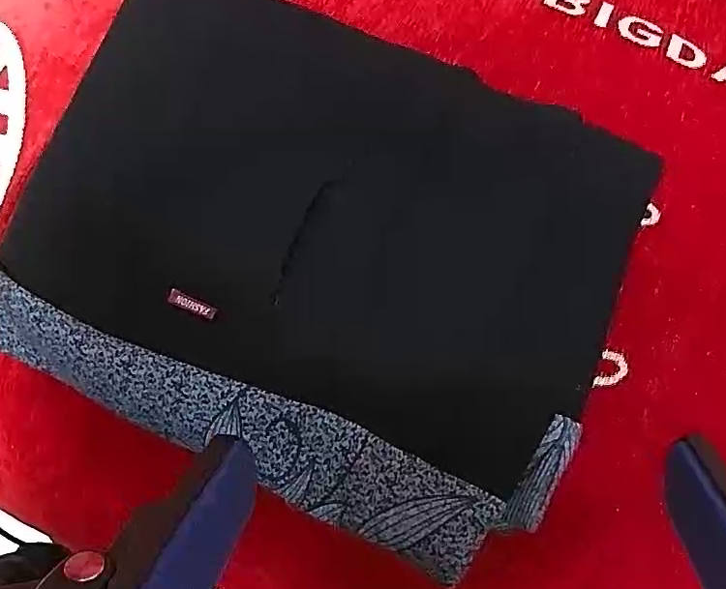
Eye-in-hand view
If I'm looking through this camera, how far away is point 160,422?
0.239 m
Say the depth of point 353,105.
0.246 m
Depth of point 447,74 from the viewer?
0.248 m
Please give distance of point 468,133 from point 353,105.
0.051 m
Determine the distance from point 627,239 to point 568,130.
0.053 m
